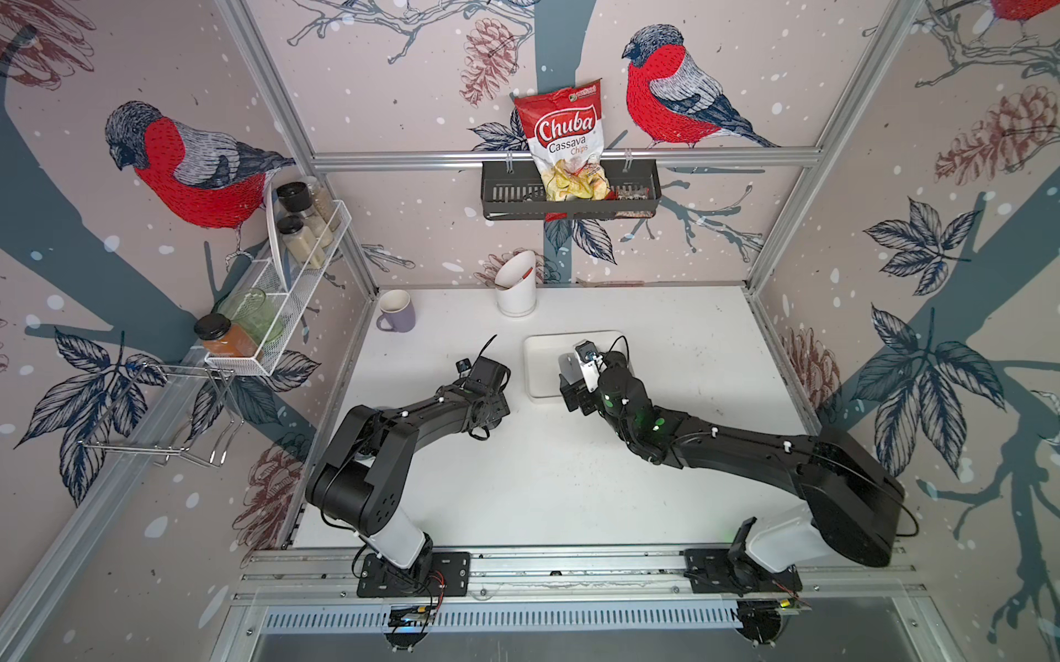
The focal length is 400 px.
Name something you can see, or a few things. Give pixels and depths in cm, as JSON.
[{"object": "purple ceramic mug", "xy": [397, 311], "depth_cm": 103.6}, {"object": "white slanted utensil holder", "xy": [516, 283], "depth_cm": 105.9}, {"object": "red Chuba chips bag", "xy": [563, 131], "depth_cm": 80.9}, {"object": "green glass bowl", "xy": [248, 308], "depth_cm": 71.5}, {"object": "orange sauce jar", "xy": [219, 335], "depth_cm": 59.5}, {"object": "chrome wire rack", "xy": [223, 460], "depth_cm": 62.0}]
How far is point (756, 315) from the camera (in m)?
1.18
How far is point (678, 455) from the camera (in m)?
0.60
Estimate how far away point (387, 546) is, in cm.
56.0
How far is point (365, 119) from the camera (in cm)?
90.5
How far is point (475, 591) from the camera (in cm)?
72.6
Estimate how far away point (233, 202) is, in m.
0.75
